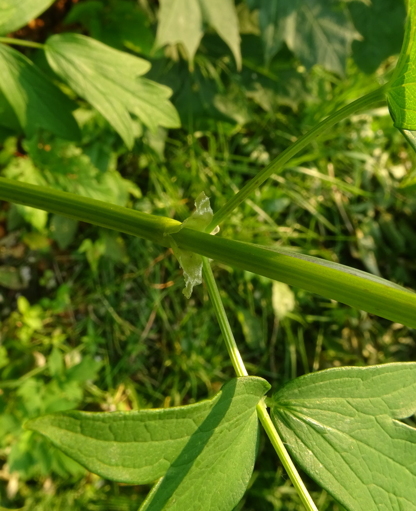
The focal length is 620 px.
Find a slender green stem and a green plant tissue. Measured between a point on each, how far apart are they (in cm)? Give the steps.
Slender green stem: pixel (294, 150), depth: about 12.1 cm
Green plant tissue: pixel (188, 256), depth: about 12.1 cm
Difference across the image: about 2.9 cm
Depth difference = 12.1 - 12.1 = 0.0 cm
Total distance = sqrt(difference across the image^2 + depth difference^2) = sqrt(2.9^2 + 0.0^2) = 2.9 cm
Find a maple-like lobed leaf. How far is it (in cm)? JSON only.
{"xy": [111, 82], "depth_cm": 20.7}
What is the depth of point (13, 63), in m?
0.191
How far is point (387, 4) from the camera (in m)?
0.270
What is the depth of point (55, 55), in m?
0.200
